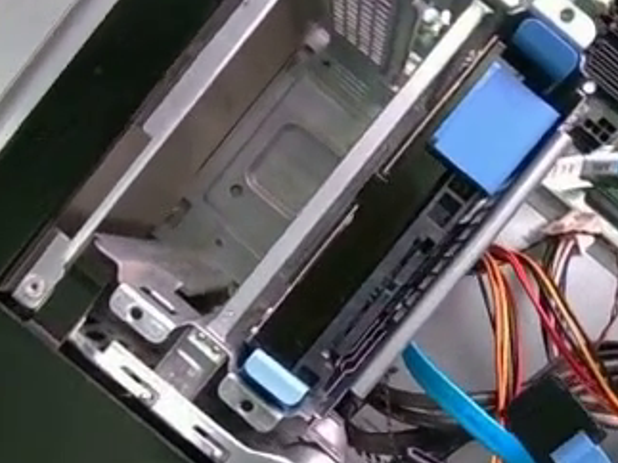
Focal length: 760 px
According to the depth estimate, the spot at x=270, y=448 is 18.5 cm from the camera.
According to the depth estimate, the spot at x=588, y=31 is 18.7 cm from the camera.
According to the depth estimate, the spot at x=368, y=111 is 34.6 cm from the camera.
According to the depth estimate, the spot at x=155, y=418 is 17.9 cm from the camera.
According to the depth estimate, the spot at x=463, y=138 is 18.8 cm from the camera.
